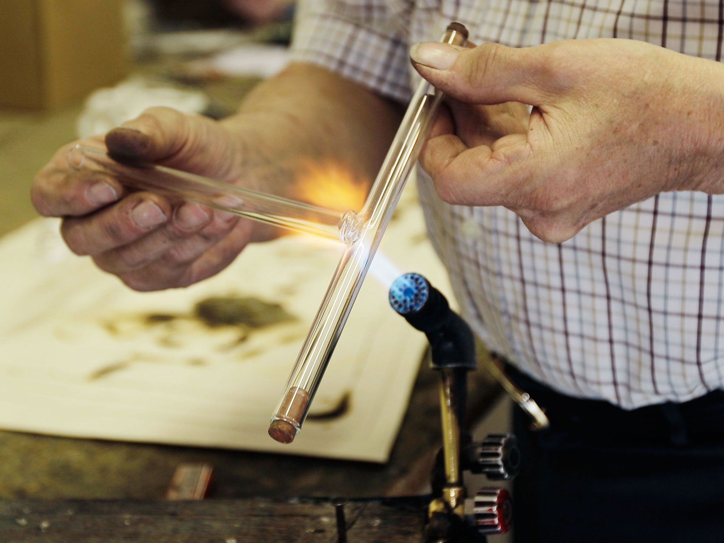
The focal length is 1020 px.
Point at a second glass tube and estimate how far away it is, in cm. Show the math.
Pixel: (358, 257)
Edge pixels: (277, 439), (460, 25)
Size in the image = √((460 − 277)² + (439 − 25)²) = 453 px
True size ≈ 20.0 cm
Distance = focal length × true size / size in the image = 1020 × 20.0 / 453 = 45.0 cm
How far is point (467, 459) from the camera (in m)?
0.50
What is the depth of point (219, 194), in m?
0.51
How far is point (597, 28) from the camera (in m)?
0.53
